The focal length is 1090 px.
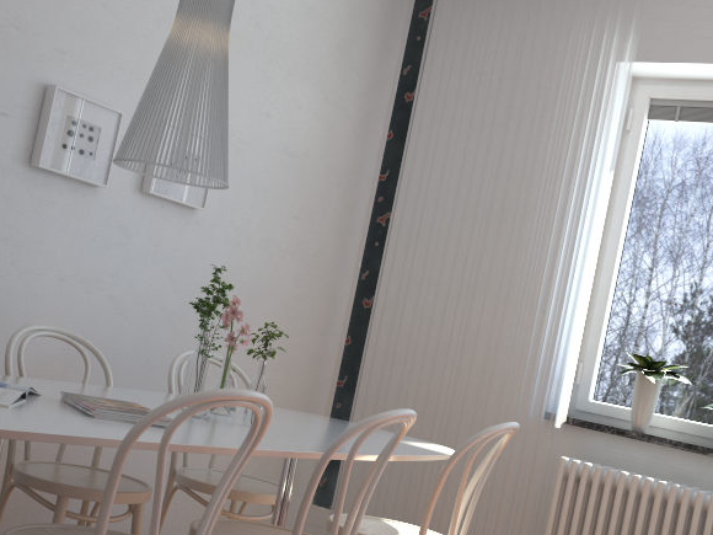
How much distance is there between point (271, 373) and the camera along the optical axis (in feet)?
15.7

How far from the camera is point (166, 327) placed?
165 inches

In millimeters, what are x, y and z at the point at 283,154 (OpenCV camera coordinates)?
(-311, -480, 4656)

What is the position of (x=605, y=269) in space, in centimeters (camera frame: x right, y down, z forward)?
(108, 1, 477)

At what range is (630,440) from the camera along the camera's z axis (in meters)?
4.37

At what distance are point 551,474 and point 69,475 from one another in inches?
82.7

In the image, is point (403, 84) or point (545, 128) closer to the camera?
point (545, 128)

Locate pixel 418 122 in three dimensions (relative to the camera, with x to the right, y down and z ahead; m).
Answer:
(0.29, -0.67, 5.09)

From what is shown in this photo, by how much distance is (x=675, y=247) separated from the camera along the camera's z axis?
184 inches

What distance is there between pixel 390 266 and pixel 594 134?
43.1 inches

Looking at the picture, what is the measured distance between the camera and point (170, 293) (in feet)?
13.8

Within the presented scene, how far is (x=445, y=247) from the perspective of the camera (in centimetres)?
487

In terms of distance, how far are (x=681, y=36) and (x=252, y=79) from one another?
1767 millimetres

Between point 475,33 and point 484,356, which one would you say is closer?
point 484,356

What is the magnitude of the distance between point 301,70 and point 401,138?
0.73 metres

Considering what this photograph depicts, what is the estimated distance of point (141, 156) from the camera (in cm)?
282

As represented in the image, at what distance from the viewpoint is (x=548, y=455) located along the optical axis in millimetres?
4451

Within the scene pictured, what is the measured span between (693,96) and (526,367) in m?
1.36

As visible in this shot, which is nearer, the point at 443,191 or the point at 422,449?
the point at 422,449

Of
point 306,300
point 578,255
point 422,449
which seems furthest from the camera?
point 306,300

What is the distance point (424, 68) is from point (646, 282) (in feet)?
4.62

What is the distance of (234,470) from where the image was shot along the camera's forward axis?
7.43 feet

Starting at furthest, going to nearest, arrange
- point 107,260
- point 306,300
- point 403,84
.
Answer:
point 403,84, point 306,300, point 107,260
